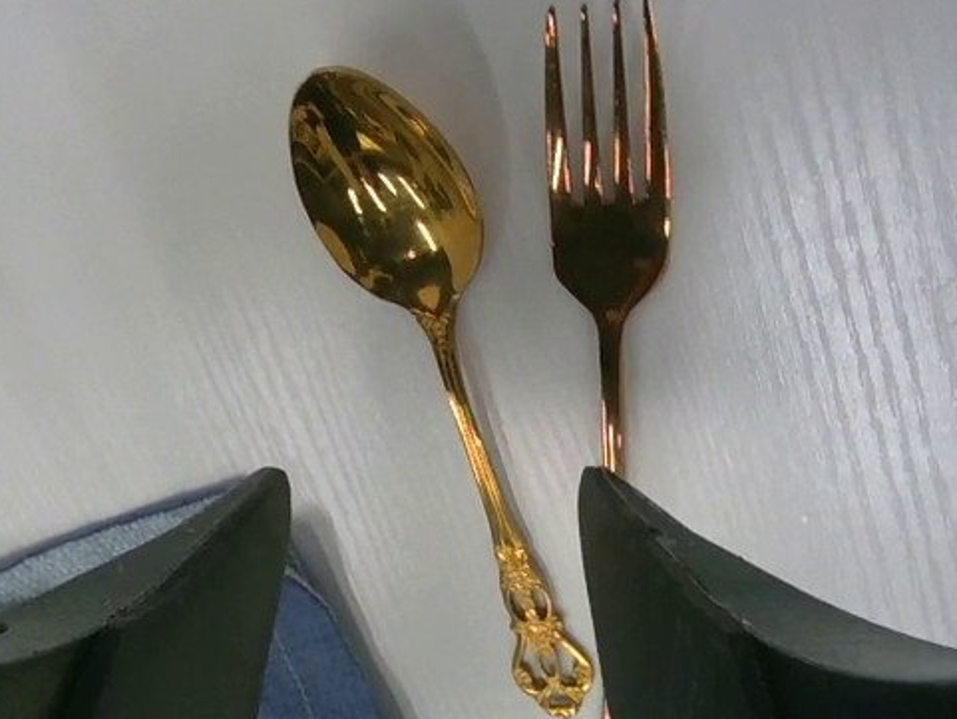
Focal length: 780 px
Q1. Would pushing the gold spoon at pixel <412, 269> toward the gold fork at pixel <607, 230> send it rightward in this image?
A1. yes

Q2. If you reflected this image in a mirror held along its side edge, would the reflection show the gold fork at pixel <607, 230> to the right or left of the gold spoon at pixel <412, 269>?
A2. left

